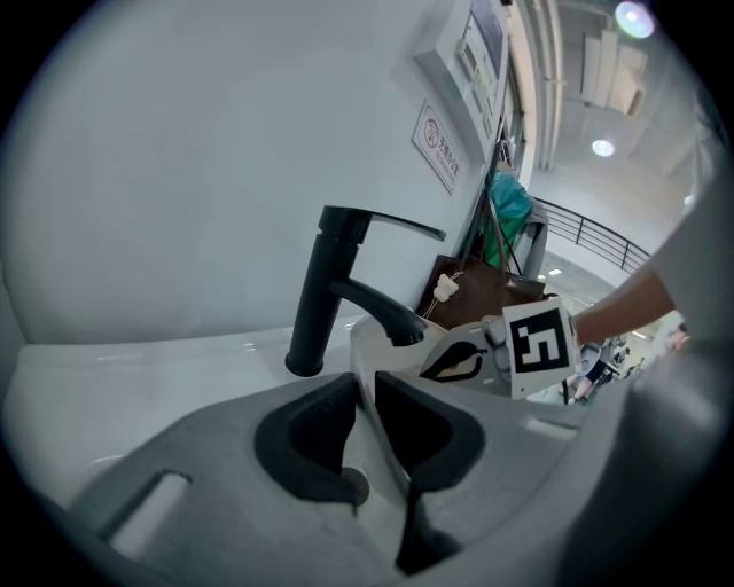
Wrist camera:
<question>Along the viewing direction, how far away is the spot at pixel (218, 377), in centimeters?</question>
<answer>12.9 cm</answer>
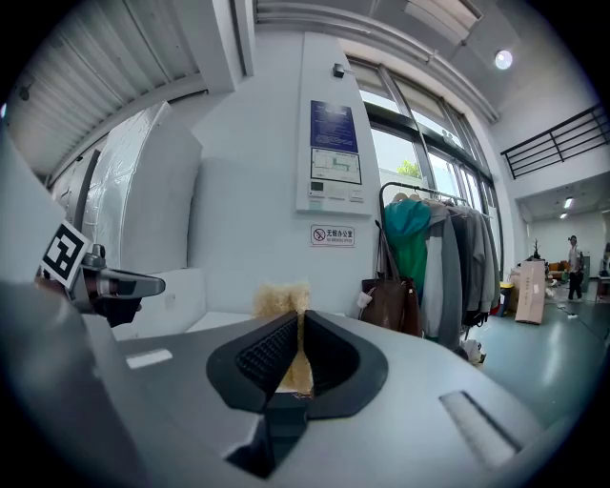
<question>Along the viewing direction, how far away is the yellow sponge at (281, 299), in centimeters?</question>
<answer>12.2 cm</answer>
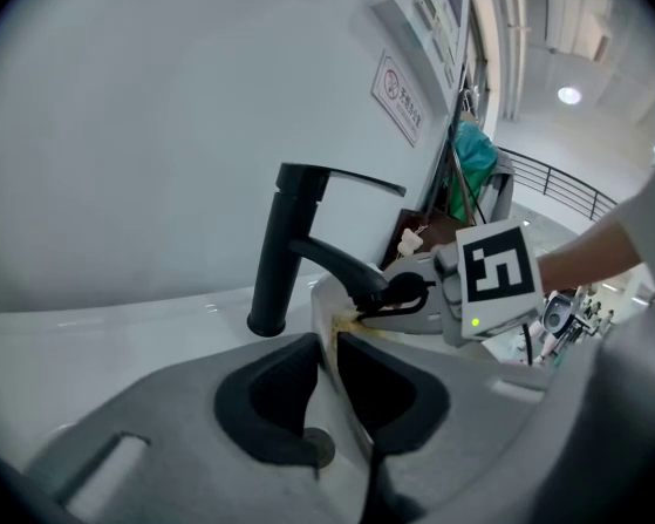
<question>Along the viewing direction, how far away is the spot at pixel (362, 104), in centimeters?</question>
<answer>24.4 cm</answer>
